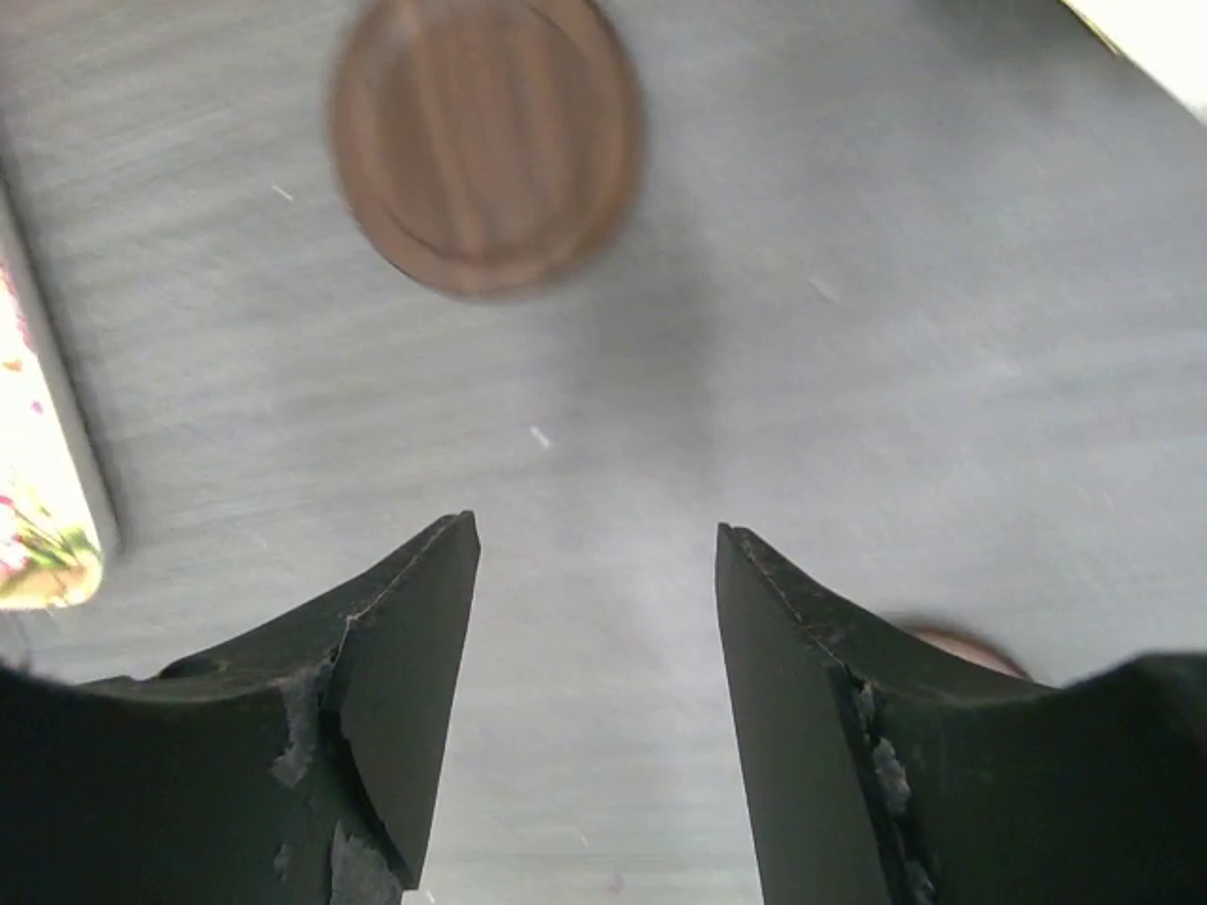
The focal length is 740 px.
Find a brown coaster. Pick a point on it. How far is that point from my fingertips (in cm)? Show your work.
Where the fingertips would meet: pixel (592, 541), depth ~ 14.9 cm
Brown coaster: pixel (487, 114), depth ~ 19.8 cm
Forward = object depth - fingertip depth = 19.8 - 14.9 = 4.9 cm
Right of the fingertips ~ -2.9 cm
Down from the fingertips ~ -10.9 cm
Straight-line distance = sqrt(forward**2 + right**2 + down**2) = sqrt(4.9**2 + (-2.9)**2 + (-10.9)**2) = 12.3 cm
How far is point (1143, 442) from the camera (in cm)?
19.9
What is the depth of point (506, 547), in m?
0.243
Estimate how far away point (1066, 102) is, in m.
0.179
